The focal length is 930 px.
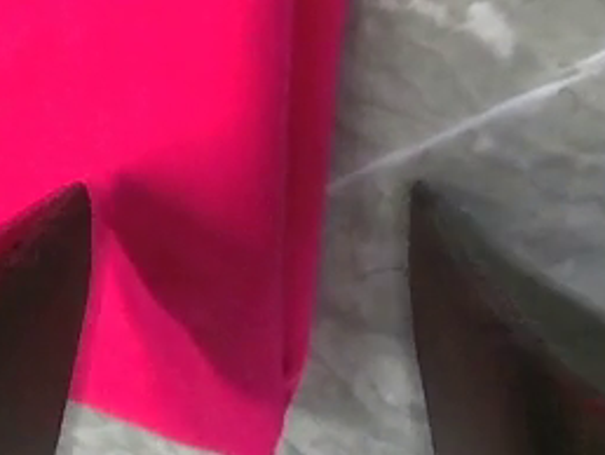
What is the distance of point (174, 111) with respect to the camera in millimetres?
146

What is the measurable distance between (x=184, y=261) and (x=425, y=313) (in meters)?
0.045

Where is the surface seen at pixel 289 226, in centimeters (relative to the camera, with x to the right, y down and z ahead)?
(-0.2, 0.0, 15.3)

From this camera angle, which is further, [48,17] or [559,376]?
[48,17]

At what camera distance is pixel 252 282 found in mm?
154

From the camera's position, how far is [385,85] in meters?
0.143

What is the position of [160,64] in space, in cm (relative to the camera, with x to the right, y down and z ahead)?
(-2.3, -2.6, 14.4)

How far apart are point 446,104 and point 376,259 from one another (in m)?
0.032

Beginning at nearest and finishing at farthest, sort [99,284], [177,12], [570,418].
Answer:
[570,418]
[177,12]
[99,284]

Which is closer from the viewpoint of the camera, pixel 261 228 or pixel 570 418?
pixel 570 418

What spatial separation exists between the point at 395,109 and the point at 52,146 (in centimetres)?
6.0

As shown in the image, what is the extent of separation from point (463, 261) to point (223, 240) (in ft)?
0.173

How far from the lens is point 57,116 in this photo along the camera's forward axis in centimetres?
15.6

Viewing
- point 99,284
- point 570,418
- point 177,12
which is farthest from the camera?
point 99,284

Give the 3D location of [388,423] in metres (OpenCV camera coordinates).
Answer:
(0.016, 0.036, 0.177)

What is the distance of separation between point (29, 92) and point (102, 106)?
15mm

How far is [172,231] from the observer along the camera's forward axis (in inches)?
6.15

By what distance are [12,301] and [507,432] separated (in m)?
0.056

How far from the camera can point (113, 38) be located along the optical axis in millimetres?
146

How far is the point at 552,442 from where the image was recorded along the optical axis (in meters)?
0.072

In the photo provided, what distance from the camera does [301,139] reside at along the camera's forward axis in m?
0.145

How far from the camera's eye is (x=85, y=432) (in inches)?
8.37
